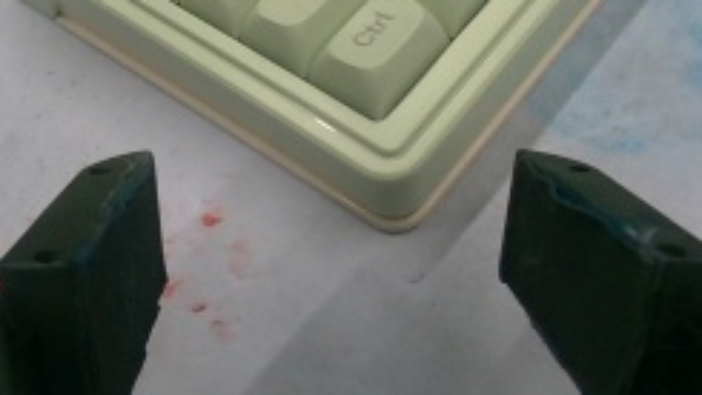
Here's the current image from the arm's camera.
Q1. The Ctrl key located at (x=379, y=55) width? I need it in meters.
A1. I'd put it at 0.02 meters.

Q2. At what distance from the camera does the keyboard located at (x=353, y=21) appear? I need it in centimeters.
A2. About 12 centimeters from the camera.

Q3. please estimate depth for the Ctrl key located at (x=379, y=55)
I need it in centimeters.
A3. Approximately 11 centimeters.

